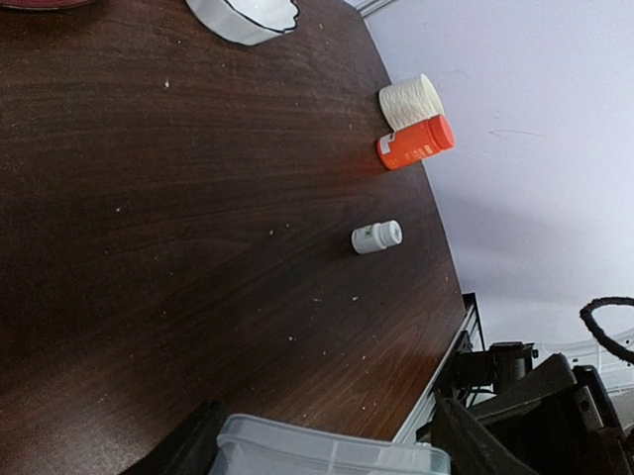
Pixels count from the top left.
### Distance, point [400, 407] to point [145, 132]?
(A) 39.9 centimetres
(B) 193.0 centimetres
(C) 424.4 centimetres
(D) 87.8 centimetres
A

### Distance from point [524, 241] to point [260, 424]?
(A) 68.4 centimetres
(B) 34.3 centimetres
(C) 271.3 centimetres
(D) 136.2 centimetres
A

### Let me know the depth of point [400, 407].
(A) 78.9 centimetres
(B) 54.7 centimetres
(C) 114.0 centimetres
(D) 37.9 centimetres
D

